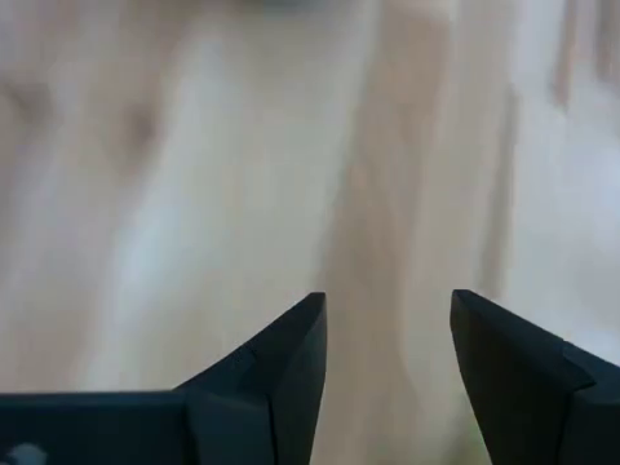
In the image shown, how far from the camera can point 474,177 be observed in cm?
24.2

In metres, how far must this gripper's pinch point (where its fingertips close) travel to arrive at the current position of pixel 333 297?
0.107

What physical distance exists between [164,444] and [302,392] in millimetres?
41

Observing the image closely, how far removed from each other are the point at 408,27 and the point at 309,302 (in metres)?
0.211

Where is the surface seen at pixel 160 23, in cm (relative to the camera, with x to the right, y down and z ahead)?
(-7.2, -10.2, 21.1)

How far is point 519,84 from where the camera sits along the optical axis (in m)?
0.258

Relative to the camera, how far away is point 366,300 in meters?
0.218

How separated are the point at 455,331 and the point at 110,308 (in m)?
0.153

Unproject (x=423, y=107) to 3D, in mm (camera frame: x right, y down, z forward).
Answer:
(66, -73, 240)

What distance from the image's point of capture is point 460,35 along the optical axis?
0.828ft

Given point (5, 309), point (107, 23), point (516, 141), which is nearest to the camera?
point (5, 309)

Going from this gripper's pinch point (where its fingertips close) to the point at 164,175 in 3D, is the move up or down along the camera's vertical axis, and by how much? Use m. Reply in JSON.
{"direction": "up", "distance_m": 0.047}

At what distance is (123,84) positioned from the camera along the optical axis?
20.4 cm

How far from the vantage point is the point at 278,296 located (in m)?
0.208

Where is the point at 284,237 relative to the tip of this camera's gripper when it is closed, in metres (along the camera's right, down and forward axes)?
(-0.033, -0.018, 0.104)

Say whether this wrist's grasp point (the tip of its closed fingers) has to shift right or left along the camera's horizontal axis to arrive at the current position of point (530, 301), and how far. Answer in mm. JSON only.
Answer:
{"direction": "right", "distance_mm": 112}

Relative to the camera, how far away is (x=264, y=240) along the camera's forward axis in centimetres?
20.9

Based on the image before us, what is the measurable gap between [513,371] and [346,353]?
0.484 ft

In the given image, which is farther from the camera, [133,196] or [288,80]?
[288,80]

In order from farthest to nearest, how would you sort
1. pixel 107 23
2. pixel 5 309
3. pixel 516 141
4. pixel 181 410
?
pixel 516 141, pixel 107 23, pixel 5 309, pixel 181 410

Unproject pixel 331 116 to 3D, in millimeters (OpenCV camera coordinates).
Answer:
(12, -62, 226)

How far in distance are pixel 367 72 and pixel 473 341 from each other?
0.611 feet

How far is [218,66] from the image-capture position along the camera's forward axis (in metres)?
0.215

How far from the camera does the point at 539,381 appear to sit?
62 millimetres

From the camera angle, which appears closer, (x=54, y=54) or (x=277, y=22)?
(x=54, y=54)

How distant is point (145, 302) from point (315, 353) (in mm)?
131
